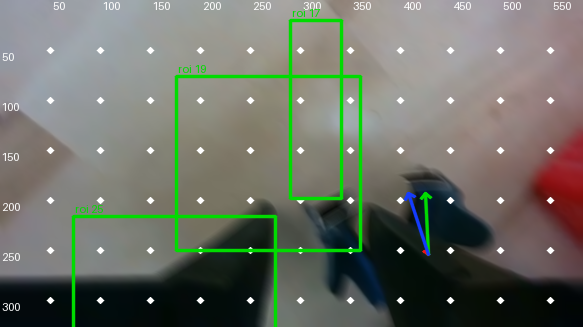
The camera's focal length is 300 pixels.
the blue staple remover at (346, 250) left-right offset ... right: 0.9 cm
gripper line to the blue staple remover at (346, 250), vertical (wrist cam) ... down: 1.1 cm
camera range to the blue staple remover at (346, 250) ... 10.9 cm
